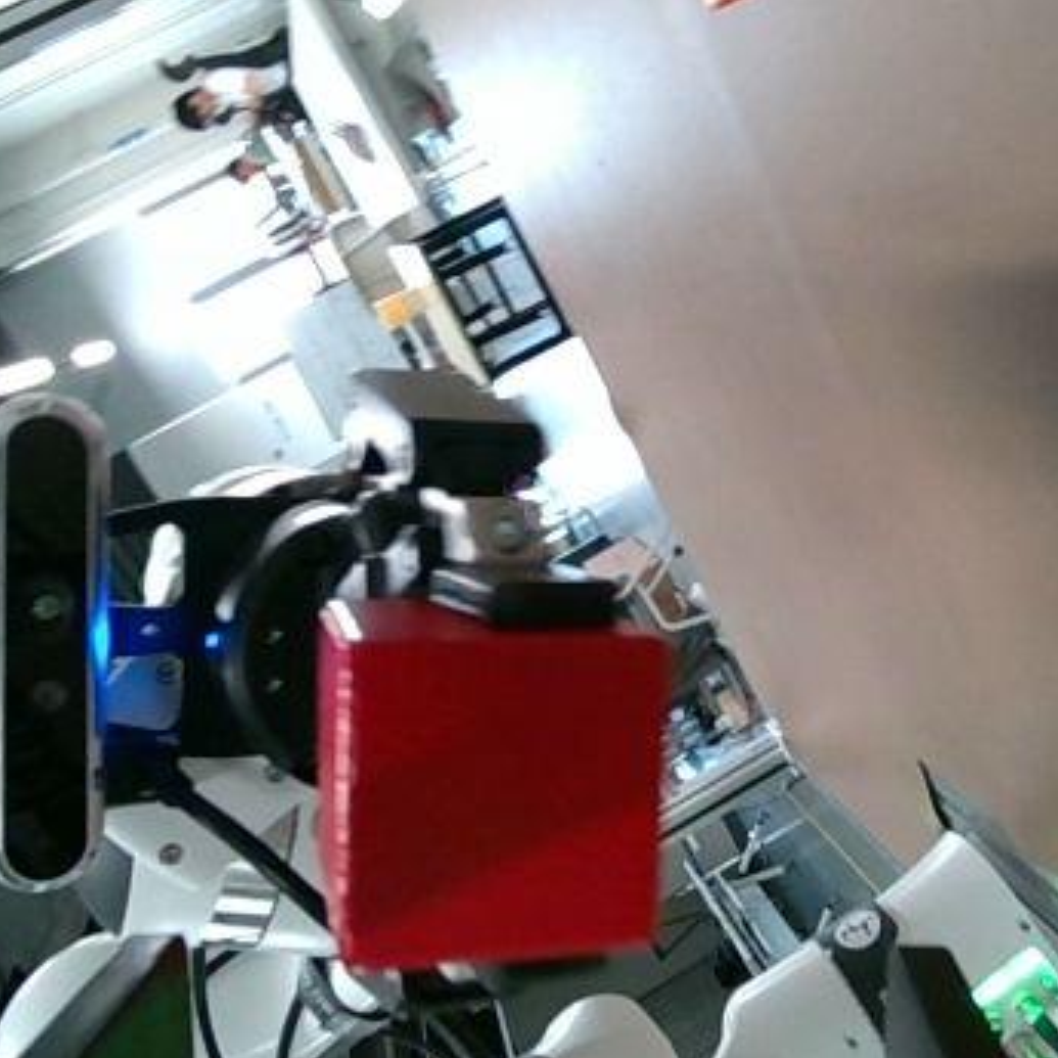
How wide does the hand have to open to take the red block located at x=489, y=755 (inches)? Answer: 2.4 in.
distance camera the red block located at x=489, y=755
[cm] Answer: 21.1 cm.
